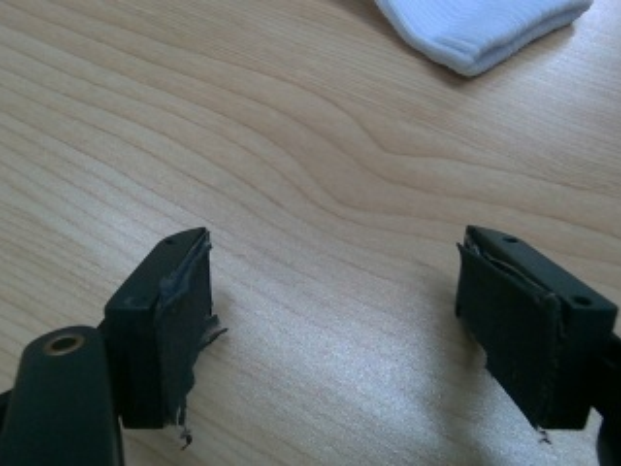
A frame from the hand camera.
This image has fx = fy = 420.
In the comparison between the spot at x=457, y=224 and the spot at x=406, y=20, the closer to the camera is the spot at x=457, y=224.
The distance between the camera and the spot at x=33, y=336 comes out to 0.10 m.
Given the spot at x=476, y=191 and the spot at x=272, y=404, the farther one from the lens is the spot at x=476, y=191.
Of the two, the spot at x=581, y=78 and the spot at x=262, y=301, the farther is the spot at x=581, y=78.
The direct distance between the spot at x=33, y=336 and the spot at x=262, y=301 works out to 0.06 m.
